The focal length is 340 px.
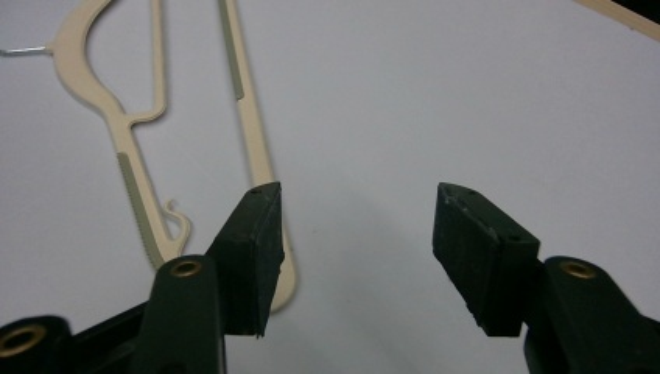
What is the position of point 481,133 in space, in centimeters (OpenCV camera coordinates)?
(11.1, -3.9, 24.5)

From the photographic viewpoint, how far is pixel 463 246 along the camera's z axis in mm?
85

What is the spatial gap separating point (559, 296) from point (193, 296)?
0.065 m

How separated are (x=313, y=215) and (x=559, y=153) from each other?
0.186m

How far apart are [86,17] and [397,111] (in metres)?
0.253

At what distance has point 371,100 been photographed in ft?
0.818

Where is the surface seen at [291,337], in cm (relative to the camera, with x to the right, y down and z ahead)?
(-1.9, 7.5, 16.7)

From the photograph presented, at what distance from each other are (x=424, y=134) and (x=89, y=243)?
0.702ft

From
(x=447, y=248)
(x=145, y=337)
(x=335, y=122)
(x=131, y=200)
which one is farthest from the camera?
(x=335, y=122)

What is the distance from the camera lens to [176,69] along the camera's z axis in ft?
0.805

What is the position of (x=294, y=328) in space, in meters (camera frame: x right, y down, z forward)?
(-0.017, 0.071, 0.169)

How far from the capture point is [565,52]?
30.4cm

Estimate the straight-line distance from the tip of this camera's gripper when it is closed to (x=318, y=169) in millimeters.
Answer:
106

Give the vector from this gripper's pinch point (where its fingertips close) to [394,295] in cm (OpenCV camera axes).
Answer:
(2.6, 5.2, 6.9)

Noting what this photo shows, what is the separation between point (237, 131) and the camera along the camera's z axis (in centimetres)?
22.3

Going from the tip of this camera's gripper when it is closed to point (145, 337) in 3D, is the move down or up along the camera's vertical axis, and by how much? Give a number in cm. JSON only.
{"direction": "down", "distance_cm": 1.7}

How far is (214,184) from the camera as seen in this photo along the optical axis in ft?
0.665

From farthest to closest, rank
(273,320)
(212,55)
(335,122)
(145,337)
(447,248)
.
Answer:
(212,55), (335,122), (273,320), (447,248), (145,337)

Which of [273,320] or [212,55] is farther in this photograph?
[212,55]

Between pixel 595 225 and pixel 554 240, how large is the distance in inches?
1.35

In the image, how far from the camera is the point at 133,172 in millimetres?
201

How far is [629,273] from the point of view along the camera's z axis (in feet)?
0.661

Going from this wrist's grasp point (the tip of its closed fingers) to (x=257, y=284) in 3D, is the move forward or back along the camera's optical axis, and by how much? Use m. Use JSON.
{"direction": "back", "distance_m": 0.039}

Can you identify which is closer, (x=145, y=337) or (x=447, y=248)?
(x=145, y=337)

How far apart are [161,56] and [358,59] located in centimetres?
15.0

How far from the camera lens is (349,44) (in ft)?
0.913

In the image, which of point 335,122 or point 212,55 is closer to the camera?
point 335,122
